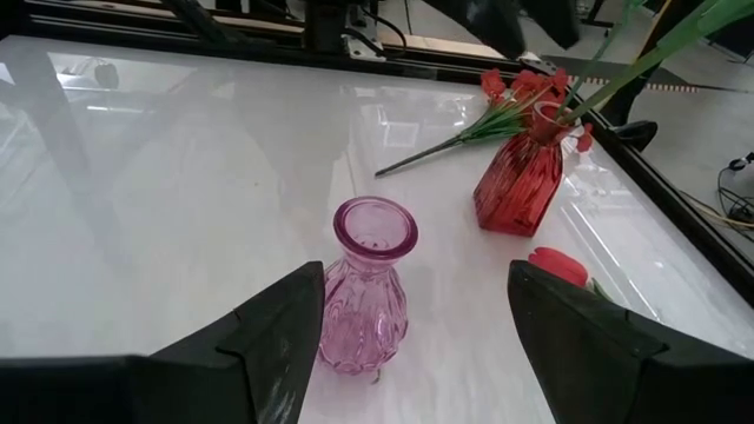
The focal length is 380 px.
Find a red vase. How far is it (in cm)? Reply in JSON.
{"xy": [520, 183], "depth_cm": 31.2}
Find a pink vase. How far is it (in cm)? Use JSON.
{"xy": [365, 323], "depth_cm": 19.0}
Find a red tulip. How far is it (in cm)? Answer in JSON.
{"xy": [548, 258], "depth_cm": 31.6}
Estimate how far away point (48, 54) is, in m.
0.423
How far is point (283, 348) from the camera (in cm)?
7.3
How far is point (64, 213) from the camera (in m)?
0.276
